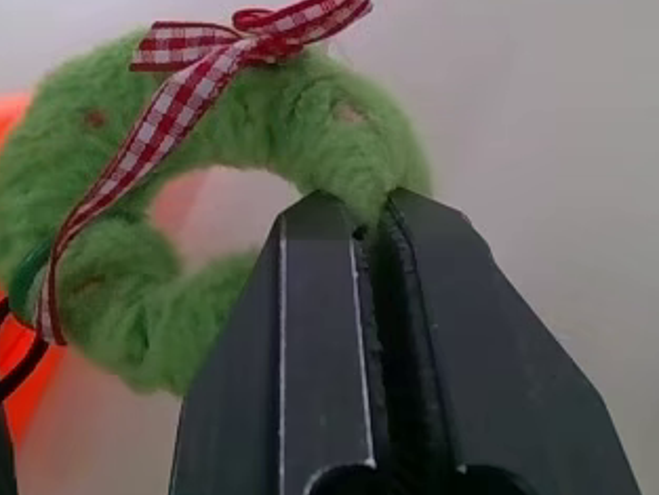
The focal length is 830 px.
Tell me the distance from the viewpoint to the surface at 114,57. I need it in inches. -> around 4.6 inches
Let me know how far beyond the surface at 451,348 the surface at 371,234 sits along the viewing direction. I need it in inches. -> around 1.0 inches
Verify: the surface at 346,262 has smaller depth from the camera than the surface at 285,72. (Y/N) -> Y
How far is the surface at 342,154 from where the picture was taken in inches? -> around 4.0 inches
What's the camera depth reading for the surface at 386,146 in inches? -> around 4.1 inches
Estimate how far the surface at 342,154 lies from the surface at 451,348 in the physical scene. I need it in inches. -> around 1.6 inches
